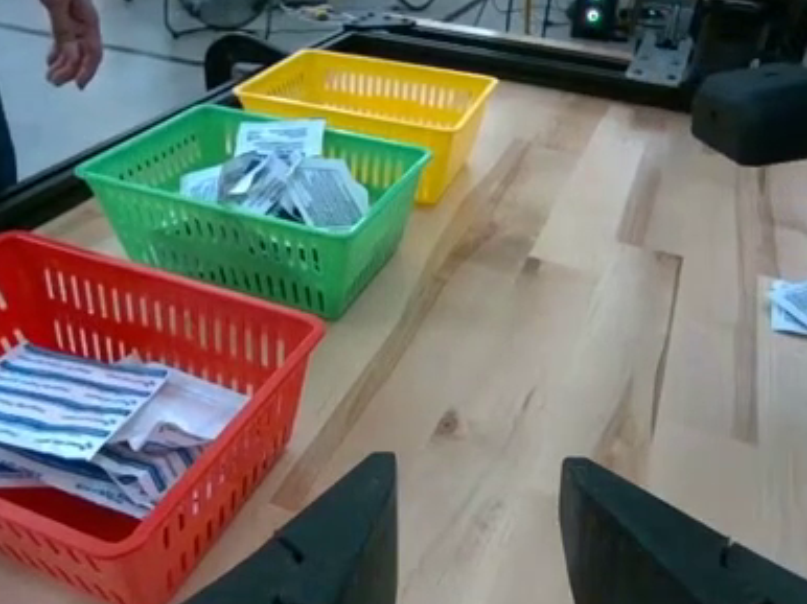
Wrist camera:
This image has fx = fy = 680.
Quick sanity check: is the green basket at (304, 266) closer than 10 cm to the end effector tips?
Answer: nope
